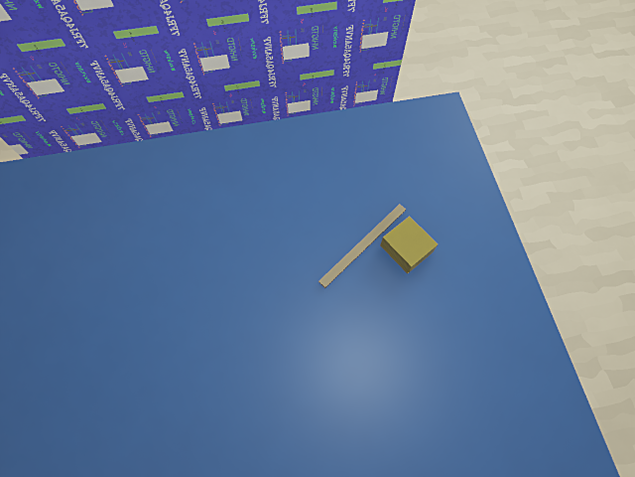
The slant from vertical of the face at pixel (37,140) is 0°.
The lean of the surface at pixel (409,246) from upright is 90°.
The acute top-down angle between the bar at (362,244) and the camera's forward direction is 45°.
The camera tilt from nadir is 24°.
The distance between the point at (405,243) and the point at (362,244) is 6.0 cm.
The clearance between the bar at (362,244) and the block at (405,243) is 1.1 cm.
